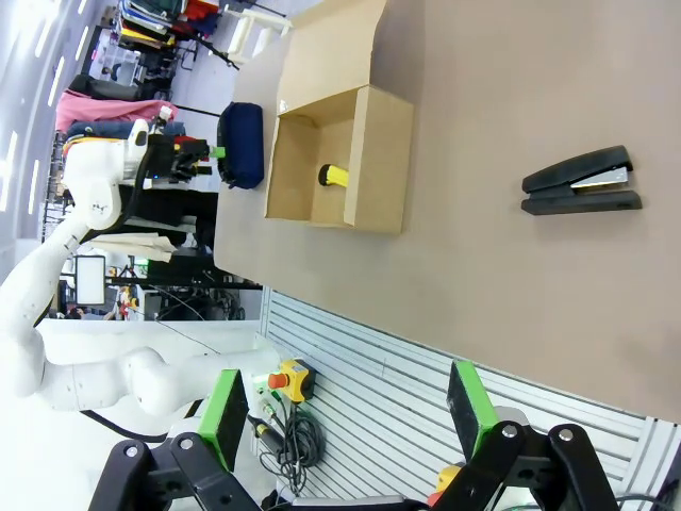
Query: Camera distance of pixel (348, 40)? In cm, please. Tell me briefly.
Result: Relative to the camera, pixel (348, 40) sits at a depth of 48.9 cm.
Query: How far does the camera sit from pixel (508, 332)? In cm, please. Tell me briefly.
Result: Pixel (508, 332) appears at a camera distance of 38.4 cm.
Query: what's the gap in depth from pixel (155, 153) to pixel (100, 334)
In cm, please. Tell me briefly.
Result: Measured from the camera, pixel (100, 334) sits behind pixel (155, 153) by 92.0 cm.
